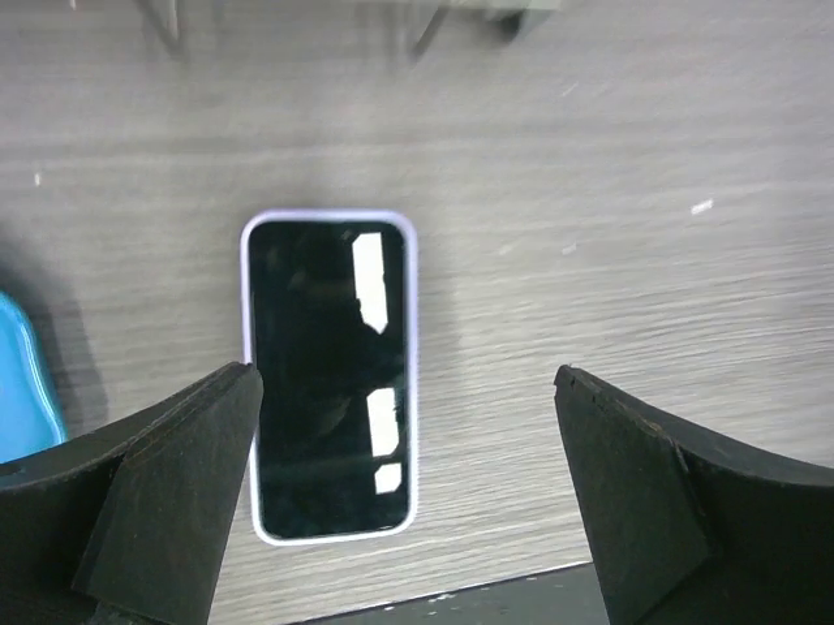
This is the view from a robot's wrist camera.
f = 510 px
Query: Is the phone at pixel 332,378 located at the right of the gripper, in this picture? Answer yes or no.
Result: No.
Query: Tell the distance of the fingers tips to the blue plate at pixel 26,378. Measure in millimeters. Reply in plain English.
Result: Around 155 mm to the blue plate at pixel 26,378.
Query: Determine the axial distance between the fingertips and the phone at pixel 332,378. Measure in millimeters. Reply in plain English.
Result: Looks like 43 mm.
